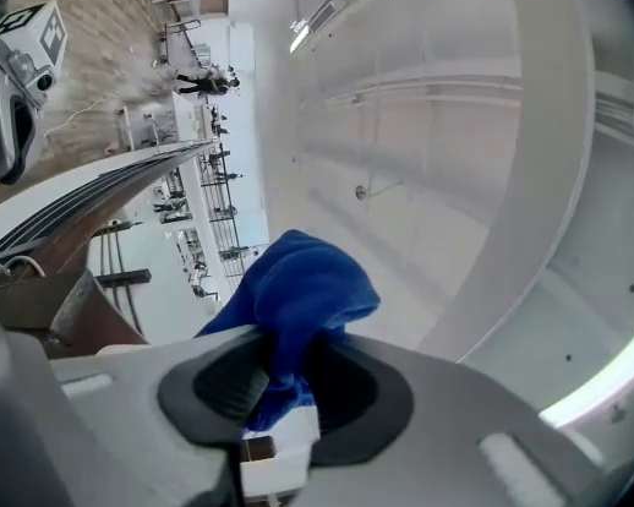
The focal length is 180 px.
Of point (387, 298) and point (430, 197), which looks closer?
point (430, 197)

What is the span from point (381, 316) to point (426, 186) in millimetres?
2520

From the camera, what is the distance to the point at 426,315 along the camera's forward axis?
8.578 ft

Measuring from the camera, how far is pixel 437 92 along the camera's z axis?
1512 millimetres

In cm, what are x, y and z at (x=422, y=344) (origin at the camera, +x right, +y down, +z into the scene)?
(55.6, 47.5, 87.6)

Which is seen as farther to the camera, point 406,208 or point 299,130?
point 299,130

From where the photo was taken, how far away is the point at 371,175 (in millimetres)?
2973

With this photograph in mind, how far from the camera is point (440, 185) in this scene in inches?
78.61

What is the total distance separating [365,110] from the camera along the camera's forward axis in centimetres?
258.6

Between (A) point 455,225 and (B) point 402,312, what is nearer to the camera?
(A) point 455,225

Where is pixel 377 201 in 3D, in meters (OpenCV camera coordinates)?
(1.046, -0.867, 3.041)

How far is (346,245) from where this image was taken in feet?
13.773

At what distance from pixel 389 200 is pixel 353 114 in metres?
1.732

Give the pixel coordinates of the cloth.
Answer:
[295,290]

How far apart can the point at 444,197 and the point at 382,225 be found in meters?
1.200

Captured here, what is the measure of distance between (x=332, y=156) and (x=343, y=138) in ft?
1.744

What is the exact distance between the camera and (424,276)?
256.2cm

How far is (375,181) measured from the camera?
2.950m
